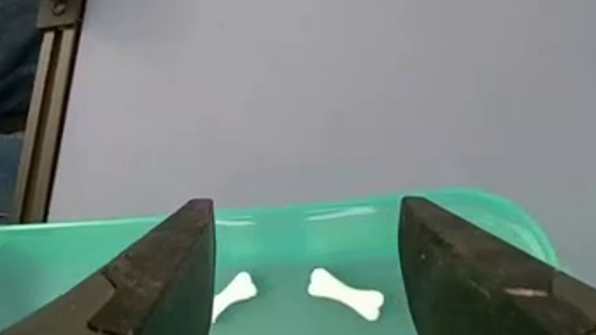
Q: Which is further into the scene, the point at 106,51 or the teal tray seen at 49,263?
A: The point at 106,51.
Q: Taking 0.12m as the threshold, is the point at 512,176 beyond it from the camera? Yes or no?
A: Yes.
